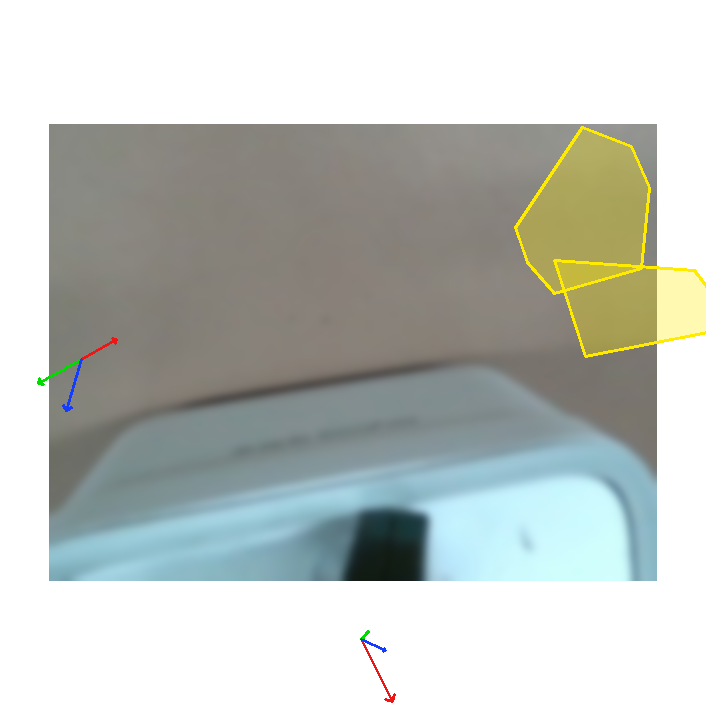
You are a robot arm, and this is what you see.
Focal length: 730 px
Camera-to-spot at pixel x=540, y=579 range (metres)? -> 0.166
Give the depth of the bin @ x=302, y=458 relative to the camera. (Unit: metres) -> 0.178
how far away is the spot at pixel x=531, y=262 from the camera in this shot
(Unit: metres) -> 0.266
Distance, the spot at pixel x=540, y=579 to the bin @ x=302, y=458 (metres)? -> 0.063
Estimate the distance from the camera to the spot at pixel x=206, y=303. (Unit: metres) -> 0.258
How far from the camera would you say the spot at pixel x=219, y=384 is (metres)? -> 0.264
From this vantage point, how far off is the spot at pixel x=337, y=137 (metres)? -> 0.251
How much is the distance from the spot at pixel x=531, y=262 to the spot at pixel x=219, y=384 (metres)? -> 0.122
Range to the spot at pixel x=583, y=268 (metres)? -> 0.269
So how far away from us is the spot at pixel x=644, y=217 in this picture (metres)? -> 0.267
